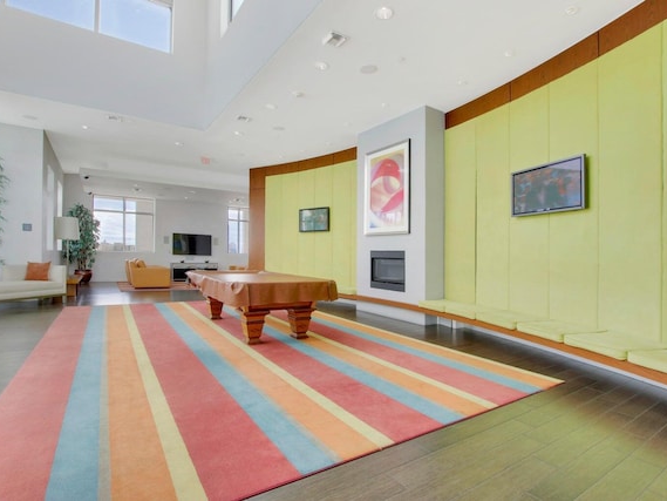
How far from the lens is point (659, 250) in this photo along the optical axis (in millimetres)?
2962

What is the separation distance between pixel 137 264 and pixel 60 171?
340cm

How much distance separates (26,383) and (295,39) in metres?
4.07

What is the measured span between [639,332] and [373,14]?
3.81 metres

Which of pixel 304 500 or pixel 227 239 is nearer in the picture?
pixel 304 500

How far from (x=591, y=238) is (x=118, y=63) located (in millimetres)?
7440

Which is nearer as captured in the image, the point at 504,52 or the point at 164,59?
the point at 504,52

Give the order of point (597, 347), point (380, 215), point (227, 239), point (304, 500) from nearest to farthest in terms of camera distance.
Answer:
1. point (304, 500)
2. point (597, 347)
3. point (380, 215)
4. point (227, 239)

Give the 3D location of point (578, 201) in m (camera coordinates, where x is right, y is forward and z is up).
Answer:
(2.50, 3.58, 0.50)

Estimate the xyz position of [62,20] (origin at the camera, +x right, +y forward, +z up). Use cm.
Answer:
(-439, 545, 372)

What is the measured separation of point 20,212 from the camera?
6559mm

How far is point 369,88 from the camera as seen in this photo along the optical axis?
190 inches

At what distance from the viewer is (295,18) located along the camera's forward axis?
360cm

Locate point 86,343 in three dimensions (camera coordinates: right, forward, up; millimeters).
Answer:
(-2815, 3833, -1053)

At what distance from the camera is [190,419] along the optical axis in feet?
6.98

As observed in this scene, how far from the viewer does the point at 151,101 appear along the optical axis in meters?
6.15

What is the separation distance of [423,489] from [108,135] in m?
8.26

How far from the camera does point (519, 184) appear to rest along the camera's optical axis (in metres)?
4.26

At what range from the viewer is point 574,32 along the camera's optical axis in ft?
11.7

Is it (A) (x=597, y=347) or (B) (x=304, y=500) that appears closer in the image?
(B) (x=304, y=500)

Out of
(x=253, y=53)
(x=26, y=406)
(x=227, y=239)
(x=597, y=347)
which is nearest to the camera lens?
(x=26, y=406)

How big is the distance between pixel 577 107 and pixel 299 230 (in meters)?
6.00

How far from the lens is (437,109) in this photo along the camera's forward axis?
543 cm
